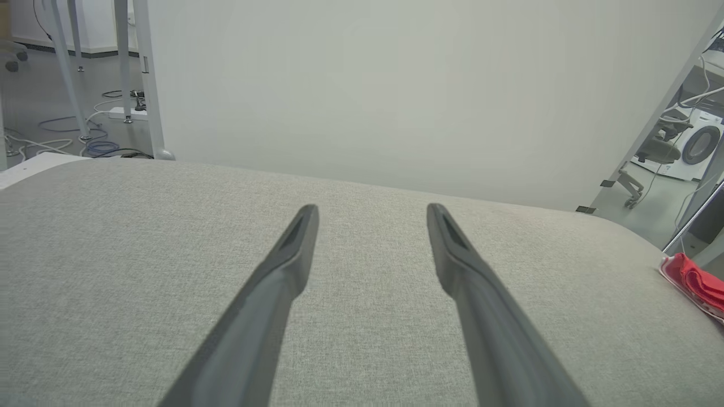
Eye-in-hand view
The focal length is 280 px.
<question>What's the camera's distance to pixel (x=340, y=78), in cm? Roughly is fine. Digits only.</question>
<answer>61</answer>
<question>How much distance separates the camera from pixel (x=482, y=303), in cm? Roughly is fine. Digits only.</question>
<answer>7</answer>
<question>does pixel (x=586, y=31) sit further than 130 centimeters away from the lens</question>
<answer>No</answer>
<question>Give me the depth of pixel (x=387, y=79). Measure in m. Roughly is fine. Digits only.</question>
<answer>0.61</answer>
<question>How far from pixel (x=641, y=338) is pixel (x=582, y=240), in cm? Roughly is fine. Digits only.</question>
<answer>20</answer>
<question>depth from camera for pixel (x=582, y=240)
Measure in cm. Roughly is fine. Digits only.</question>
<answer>46</answer>
